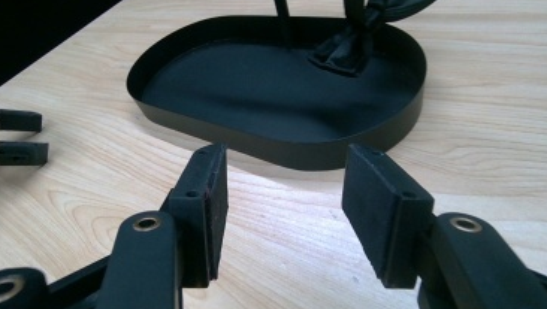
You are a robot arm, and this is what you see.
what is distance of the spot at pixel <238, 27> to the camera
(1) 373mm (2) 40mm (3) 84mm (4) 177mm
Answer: (1) 373mm
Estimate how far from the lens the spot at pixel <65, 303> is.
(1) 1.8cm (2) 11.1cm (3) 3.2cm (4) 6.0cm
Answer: (4) 6.0cm
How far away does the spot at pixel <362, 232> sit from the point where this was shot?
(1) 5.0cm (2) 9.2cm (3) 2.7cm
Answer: (2) 9.2cm
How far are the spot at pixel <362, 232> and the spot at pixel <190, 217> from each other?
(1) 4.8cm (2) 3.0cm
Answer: (1) 4.8cm
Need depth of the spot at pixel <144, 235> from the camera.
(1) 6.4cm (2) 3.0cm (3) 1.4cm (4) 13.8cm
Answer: (1) 6.4cm
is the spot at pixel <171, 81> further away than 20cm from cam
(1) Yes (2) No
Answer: (1) Yes
